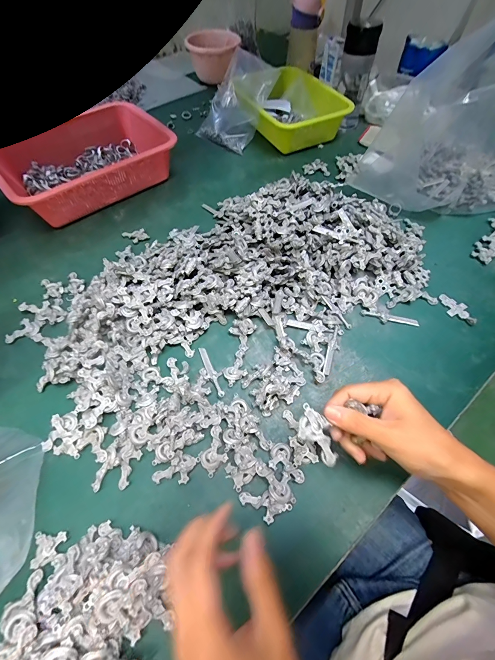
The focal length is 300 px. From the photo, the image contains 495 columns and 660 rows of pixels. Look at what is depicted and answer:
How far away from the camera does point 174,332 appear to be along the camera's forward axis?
40.3 cm

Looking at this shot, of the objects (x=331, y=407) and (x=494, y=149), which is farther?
(x=494, y=149)

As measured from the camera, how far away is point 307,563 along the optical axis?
287 mm

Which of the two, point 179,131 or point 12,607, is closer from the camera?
point 12,607

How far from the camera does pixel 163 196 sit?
0.604 m

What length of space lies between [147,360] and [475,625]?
421 mm

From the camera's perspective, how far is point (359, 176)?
2.021 feet

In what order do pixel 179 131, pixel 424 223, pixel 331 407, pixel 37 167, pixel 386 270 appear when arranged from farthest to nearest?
pixel 179 131
pixel 37 167
pixel 424 223
pixel 386 270
pixel 331 407

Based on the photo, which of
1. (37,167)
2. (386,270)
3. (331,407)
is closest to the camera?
(331,407)

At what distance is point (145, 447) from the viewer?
339mm

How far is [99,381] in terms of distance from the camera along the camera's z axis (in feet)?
1.191

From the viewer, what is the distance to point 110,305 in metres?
0.402

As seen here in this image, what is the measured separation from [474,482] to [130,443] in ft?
1.066

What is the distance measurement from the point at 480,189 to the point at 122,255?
2.185 feet

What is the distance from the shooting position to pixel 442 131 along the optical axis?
72.6cm

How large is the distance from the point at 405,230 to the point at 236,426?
447 millimetres

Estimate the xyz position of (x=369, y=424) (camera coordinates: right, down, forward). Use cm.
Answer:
(10.0, 7.7, 24.5)

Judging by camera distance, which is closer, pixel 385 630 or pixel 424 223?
pixel 385 630

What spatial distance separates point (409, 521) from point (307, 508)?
194mm

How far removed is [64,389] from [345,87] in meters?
0.838

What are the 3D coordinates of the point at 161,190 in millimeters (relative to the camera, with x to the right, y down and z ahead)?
(-174, -283, 615)

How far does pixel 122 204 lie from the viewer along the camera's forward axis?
1.934ft

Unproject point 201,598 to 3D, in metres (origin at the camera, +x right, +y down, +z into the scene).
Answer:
(-0.026, 0.155, 0.175)
